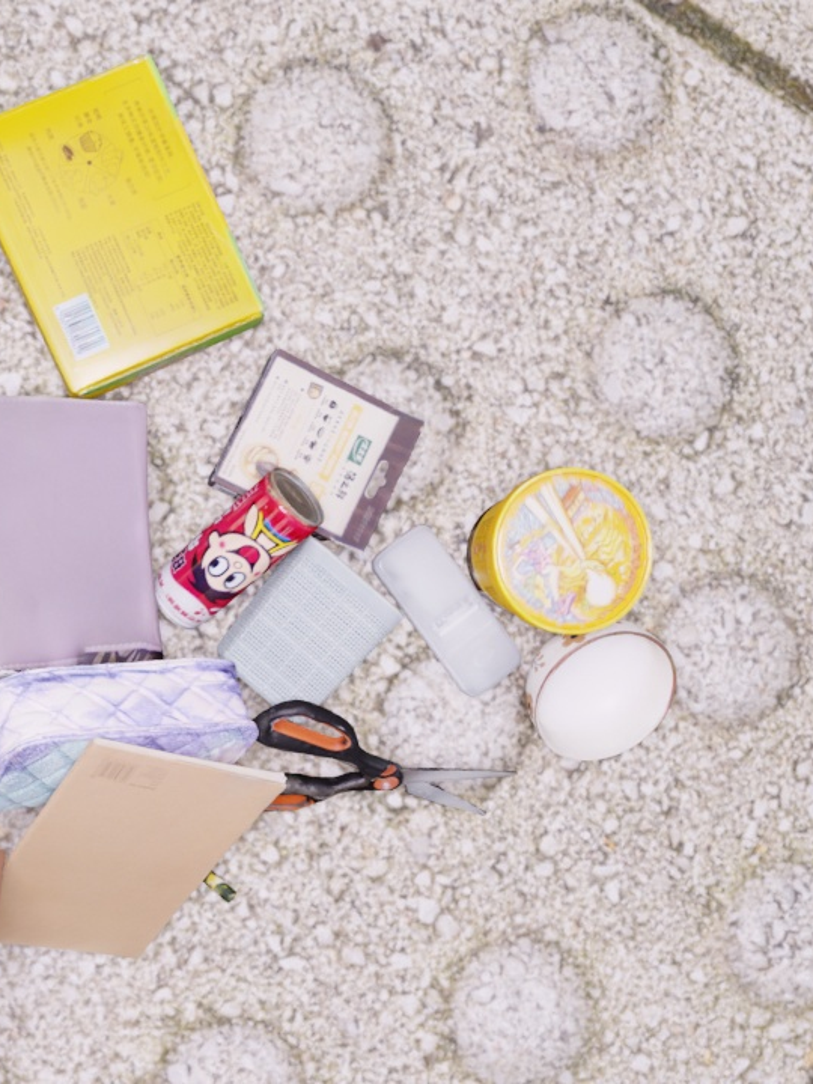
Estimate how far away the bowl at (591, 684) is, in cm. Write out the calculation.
Opposite edges: (527, 692), (674, 692)
True size: about 11.2 cm
Apparent size = 674 - 527 = 147 px
Focal length: about 1380 px
Depth = focal length * true size / apparent size = 1380 * 11.2 / 147 = 105.1 cm
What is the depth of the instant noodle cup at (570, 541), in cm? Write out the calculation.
Opposite edges: (468, 551), (651, 551)
True size: about 13.6 cm
Apparent size = 651 - 468 = 183 px
Depth = focal length * true size / apparent size = 1380 * 13.6 / 183 = 102.6 cm
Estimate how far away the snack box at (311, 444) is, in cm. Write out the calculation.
Opposite edges: (241, 414), (394, 491)
True size: about 12.9 cm
Apparent size = sqrt((394 - 241)^2 + (491 - 414)^2) = 171 px
Depth = focal length * true size / apparent size = 1380 * 12.9 / 171 = 104.1 cm
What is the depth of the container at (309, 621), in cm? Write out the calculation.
Opposite edges: (357, 573), (254, 690)
True size: about 11.5 cm
Apparent size = sqrt((357 - 254)^2 + (690 - 573)^2) = 156 px
Depth = focal length * true size / apparent size = 1380 * 11.5 / 156 = 101.7 cm
